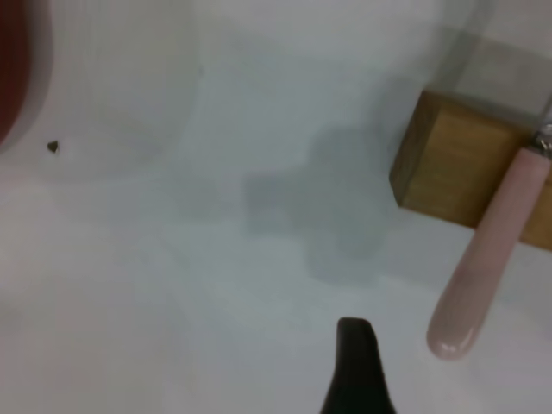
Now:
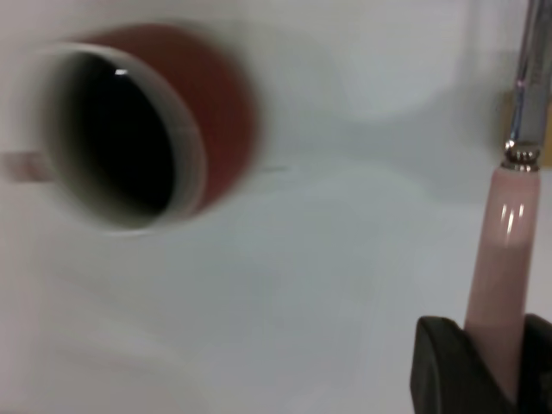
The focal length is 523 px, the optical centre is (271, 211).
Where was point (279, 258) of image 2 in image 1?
[59, 275]
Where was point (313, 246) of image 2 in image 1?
[112, 265]
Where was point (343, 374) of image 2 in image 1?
out of view
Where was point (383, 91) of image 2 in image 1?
[239, 53]
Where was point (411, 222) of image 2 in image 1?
[256, 251]
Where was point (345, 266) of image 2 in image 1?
[156, 298]
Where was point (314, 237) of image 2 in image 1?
[114, 253]
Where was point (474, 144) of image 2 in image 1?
[357, 158]
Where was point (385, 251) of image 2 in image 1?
[214, 286]
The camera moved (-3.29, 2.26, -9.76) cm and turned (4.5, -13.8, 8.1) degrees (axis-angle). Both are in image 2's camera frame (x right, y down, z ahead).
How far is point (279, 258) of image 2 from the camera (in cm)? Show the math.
In image 1: (59, 275)
Lens distortion: small
Corrected for the turn = (59, 275) rotated by (-4.5, 13.8, -8.1) degrees = (206, 331)
Parallax in x = 206 - 279 = -73 px
Pixels from centre = 206 - 271 = -65 px
Depth = (focal length * move right - pixels from centre * move ahead) / parallax = (523 * (-3.29) - (-65) * (-9.76)) / (-73) = (-1720.67 - 634.4) / (-73) = -2355.07 / (-73) = 32.3 cm
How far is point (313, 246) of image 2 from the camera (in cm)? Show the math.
In image 1: (112, 265)
Lens distortion: small
Corrected for the turn = (112, 265) rotated by (-4.5, 13.8, -8.1) degrees = (253, 317)
Parallax in y = 317 - 246 = 71 px
Pixels from centre = 317 - 211 = 106 px
Depth = (focal length * move down - pixels from centre * move ahead) / parallax = (523 * 2.26 - 106 * (-9.76)) / 71 = (1181.98 - (-1034.56)) / 71 = 2216.54 / 71 = 31.2 cm
